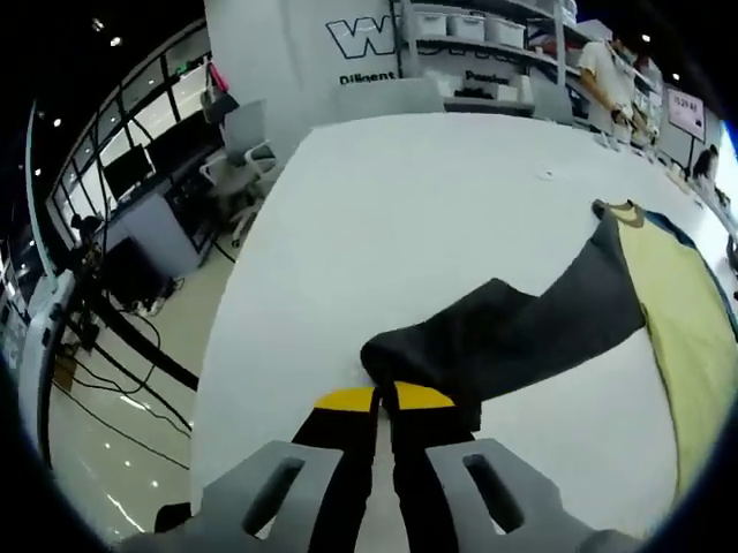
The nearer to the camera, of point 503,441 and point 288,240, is point 503,441.
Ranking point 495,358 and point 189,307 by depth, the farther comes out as point 189,307.
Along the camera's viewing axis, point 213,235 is 67 inches out.
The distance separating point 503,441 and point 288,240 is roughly 11 inches.
